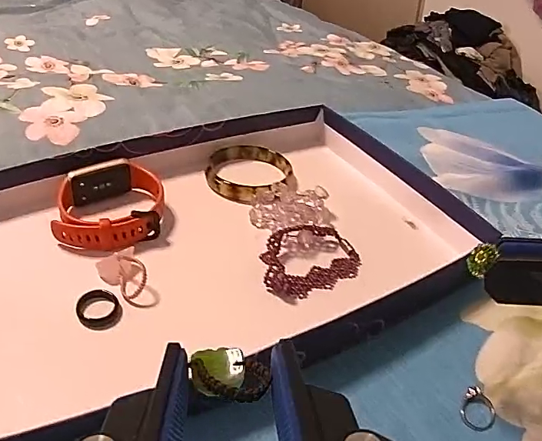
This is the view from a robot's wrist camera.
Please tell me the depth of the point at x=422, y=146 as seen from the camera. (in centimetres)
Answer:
about 40 centimetres
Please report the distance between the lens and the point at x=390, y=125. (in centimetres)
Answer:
about 43 centimetres
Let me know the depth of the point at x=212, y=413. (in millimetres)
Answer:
about 188 millimetres
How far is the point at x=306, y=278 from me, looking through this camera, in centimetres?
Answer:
about 26 centimetres
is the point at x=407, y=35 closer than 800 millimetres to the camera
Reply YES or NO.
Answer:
NO
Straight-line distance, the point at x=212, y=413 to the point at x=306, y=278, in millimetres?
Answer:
about 96 millimetres
